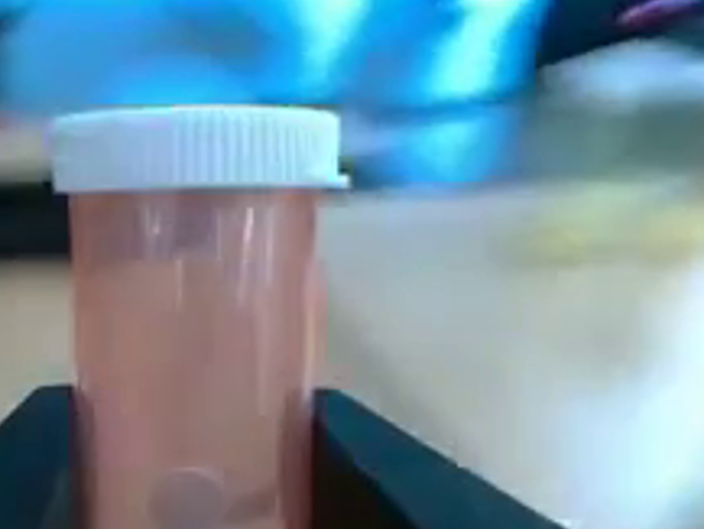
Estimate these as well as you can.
Input: Does point 270,193 sit beyond the 7 centimetres mark from the camera? Answer yes or no.
Output: yes
Input: What's the extra depth of point 533,397 beyond point 24,449? Roughly is fine. Don't use digits.
Output: nineteen centimetres
Input: How far off is point 287,352 from whoever took this picture? Roughly is fine. Don't use digits.
Output: ten centimetres
Input: From the camera, how far is point 650,176? Roughly is fine. Don't use digits.
Output: forty centimetres
Input: Tell which is farther away: point 387,332 or point 144,274.
Output: point 387,332
Input: Checking: how far is point 387,332 from point 287,352? Roughly is fine. Don't use digits.
Output: nineteen centimetres
